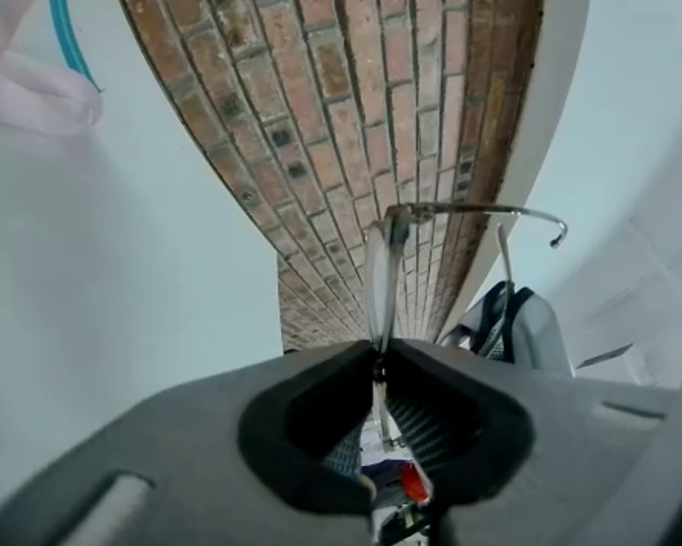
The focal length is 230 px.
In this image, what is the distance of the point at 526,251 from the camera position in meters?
0.695

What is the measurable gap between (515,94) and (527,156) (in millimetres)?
158

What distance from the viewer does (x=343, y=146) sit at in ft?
1.371

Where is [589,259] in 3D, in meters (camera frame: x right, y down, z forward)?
(1.220, -0.012, 0.772)

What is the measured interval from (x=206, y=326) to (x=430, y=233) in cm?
70.2

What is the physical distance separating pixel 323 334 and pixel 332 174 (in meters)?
1.009

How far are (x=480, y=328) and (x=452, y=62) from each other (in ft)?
1.540

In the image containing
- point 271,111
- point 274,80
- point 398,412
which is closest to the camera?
point 398,412

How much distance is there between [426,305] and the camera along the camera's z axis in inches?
54.05

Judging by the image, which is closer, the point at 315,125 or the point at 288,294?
the point at 315,125

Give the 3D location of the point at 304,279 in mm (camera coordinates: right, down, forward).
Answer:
(-122, 22, 799)

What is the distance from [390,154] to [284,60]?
0.282 meters

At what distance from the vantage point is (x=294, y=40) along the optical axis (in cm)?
24.4

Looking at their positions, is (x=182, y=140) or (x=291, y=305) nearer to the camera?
(x=182, y=140)

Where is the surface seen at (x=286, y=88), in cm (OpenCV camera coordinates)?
(-10.0, -29.3, 30.6)

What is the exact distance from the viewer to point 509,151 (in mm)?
487

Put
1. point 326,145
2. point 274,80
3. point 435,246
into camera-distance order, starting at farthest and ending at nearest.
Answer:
point 435,246 → point 326,145 → point 274,80

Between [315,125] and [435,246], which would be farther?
[435,246]

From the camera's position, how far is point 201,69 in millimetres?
253

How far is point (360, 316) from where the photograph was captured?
1214 mm

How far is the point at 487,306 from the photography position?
110 mm

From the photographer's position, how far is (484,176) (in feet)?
1.850

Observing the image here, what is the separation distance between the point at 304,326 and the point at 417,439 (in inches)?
43.47
